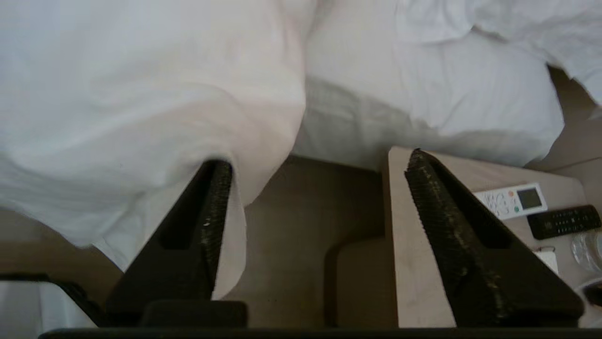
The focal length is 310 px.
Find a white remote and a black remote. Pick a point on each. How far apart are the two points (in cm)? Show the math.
White remote: at (513, 201), depth ≈ 51.1 cm
Black remote: at (552, 224), depth ≈ 52.8 cm
Offset across the image ≈ 9.2 cm
Depth offset = 52.8 - 51.1 = 1.7 cm
Total distance = √(offset across the image² + depth offset²) = √(9.2² + 1.7²) = 9.4 cm
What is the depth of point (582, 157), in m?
0.61
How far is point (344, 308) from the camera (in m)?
0.83
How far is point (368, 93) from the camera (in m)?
0.44
